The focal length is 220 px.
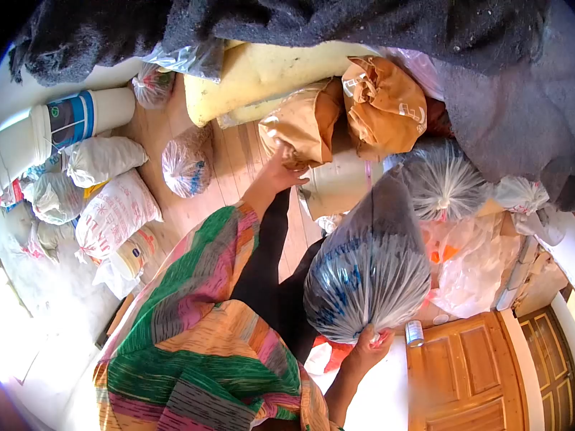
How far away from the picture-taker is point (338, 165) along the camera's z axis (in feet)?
2.045

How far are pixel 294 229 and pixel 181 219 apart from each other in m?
0.775

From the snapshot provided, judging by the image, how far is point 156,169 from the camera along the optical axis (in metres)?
1.226

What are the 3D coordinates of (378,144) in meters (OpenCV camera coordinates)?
(0.179, -0.142, 0.395)

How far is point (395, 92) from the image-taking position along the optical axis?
13.34 inches

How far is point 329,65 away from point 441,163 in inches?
14.15

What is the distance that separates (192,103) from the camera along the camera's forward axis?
54.9 centimetres

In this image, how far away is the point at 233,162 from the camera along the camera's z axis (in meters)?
1.048

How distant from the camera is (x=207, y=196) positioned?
1.216m

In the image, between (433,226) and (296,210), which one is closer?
(433,226)

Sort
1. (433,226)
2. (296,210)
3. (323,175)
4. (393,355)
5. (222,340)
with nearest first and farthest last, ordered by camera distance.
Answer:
(222,340) → (323,175) → (433,226) → (296,210) → (393,355)

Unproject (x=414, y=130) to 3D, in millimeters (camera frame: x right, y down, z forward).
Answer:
(276, -189, 403)

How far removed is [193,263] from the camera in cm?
26.7

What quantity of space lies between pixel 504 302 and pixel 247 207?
6.292 feet

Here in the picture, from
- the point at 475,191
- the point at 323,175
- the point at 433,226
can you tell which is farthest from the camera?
the point at 433,226

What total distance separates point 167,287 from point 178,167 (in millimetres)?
806

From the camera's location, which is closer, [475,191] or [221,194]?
[475,191]

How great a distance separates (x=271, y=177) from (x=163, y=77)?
3.154ft

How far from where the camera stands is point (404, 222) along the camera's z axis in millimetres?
351

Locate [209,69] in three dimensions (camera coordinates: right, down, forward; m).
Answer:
(-0.208, -0.376, 0.455)

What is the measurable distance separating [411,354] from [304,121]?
1.557m

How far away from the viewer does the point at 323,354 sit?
1.173 m

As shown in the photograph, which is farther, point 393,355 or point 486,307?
point 393,355
